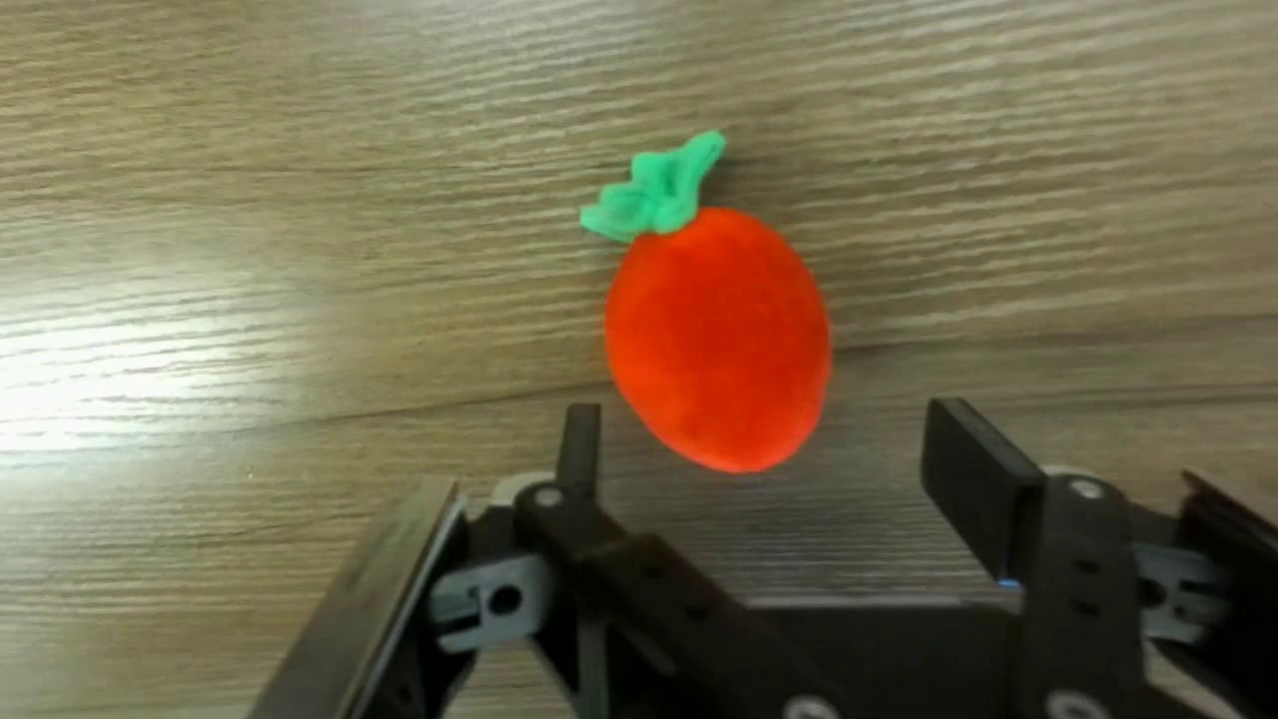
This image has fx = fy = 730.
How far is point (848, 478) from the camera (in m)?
0.214
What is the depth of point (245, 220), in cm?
20.0
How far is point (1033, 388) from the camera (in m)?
0.201
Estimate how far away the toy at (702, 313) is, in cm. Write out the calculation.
Physical size ≈ 7.9 cm
Opposite edges: (620, 184), (792, 453)
Apparent size = √((792 − 620)² + (453 − 184)²) = 319 px
Distance from the camera = focal length × physical size / apparent size = 730 × 7.9 / 319 = 18.1 cm
